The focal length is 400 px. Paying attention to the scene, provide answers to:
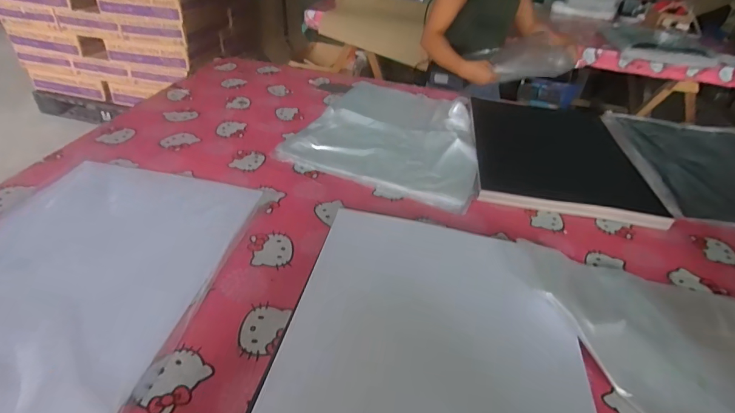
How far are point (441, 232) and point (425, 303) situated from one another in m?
0.14

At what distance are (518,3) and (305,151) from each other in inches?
45.97

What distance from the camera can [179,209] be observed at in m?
0.74

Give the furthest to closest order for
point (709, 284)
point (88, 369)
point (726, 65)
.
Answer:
1. point (726, 65)
2. point (709, 284)
3. point (88, 369)

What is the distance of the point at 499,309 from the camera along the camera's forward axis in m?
0.59

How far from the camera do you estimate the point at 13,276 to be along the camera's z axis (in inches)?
22.63

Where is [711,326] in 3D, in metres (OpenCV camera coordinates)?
(0.530, 0.185, 0.620)

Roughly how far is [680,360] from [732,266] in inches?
13.11

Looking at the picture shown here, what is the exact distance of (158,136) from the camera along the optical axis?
3.139ft

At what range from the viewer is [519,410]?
51.3 cm

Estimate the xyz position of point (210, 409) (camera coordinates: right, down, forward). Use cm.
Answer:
(-18.2, 23.4, 46.5)

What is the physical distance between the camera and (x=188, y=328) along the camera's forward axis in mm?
548

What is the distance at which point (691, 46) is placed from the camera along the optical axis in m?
2.02

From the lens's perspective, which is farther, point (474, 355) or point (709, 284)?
point (709, 284)

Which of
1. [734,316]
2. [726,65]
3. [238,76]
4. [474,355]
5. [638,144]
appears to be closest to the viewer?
[474,355]

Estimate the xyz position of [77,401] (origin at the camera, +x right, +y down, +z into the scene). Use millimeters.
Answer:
(-319, 215, 443)

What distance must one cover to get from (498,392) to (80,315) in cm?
56.9

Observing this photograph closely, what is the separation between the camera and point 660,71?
2.04m

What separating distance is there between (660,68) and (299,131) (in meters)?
1.99

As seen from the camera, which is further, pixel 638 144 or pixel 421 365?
pixel 638 144

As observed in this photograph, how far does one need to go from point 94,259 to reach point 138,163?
324mm

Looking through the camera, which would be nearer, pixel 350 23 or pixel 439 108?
pixel 439 108

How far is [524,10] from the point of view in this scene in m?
1.59
